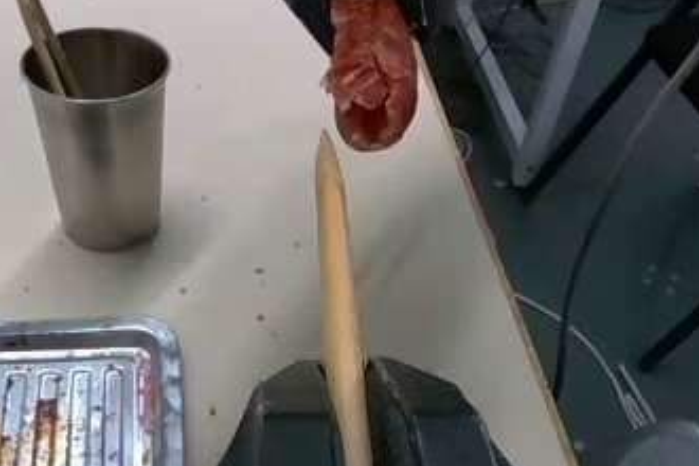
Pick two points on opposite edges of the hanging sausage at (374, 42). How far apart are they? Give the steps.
Physical span ≈ 1.7 cm
Edges: (333, 42), (414, 42)
Apparent span = 414 − 333 = 81 px
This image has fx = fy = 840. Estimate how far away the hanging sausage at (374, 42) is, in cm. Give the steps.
Depth = focal length × physical span / apparent span = 840 × 1.7 / 81 = 17.6 cm
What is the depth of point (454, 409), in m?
0.08
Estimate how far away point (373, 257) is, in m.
0.39
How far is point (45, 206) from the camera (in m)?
0.41
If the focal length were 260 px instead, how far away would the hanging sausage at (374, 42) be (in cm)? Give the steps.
Depth = focal length × physical span / apparent span = 260 × 1.7 / 81 = 5.5 cm
